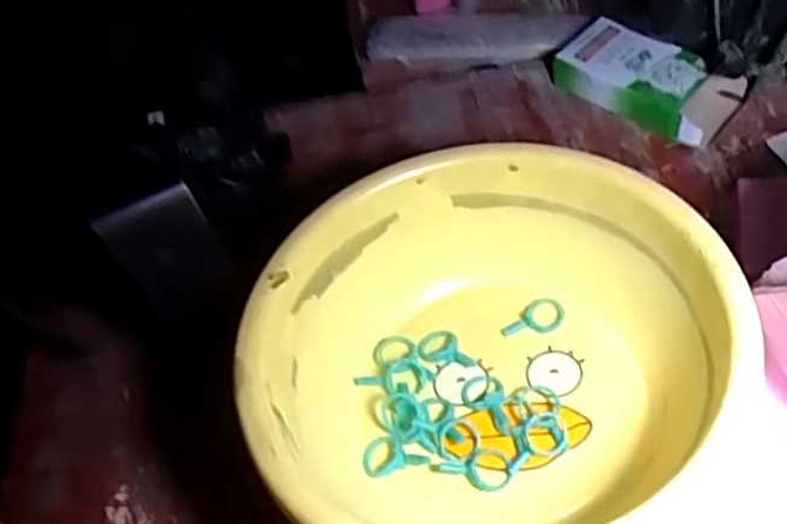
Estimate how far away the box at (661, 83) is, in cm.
53.2
